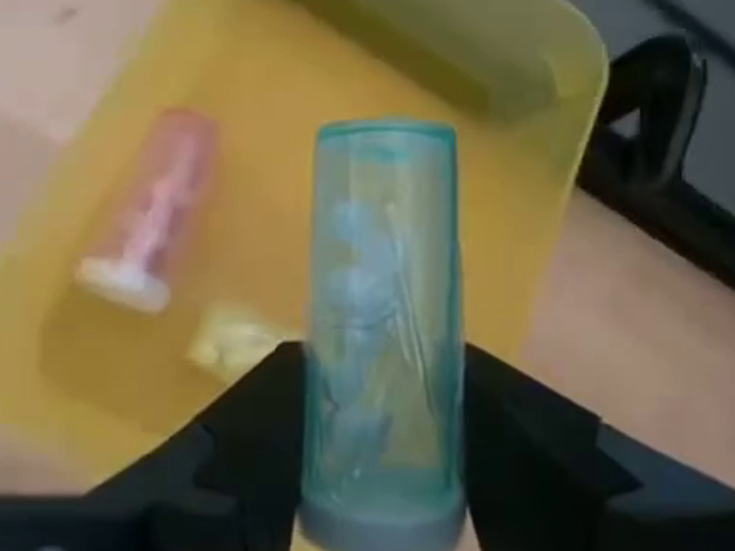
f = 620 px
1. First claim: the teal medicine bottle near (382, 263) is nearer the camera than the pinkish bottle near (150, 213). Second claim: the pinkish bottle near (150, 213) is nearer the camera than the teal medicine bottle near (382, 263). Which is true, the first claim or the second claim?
the first claim
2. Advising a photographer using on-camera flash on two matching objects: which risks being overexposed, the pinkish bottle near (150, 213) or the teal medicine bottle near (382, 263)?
the teal medicine bottle
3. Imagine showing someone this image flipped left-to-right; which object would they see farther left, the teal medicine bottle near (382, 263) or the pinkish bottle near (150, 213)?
the teal medicine bottle
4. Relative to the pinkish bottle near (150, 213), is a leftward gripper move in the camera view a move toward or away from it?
toward
